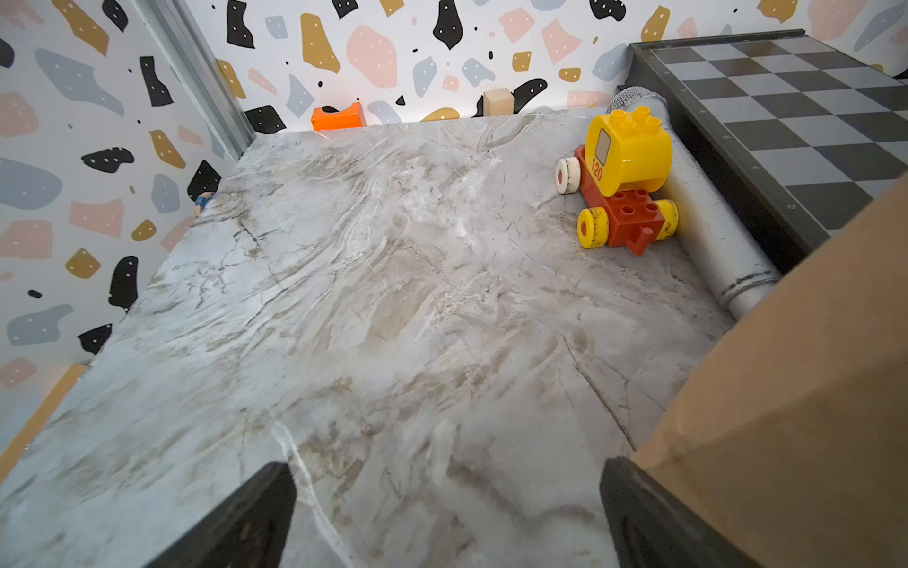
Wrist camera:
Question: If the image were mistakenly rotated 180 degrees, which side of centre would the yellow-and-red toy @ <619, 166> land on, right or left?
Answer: left

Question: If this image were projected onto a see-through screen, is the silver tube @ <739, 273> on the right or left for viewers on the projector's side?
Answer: right

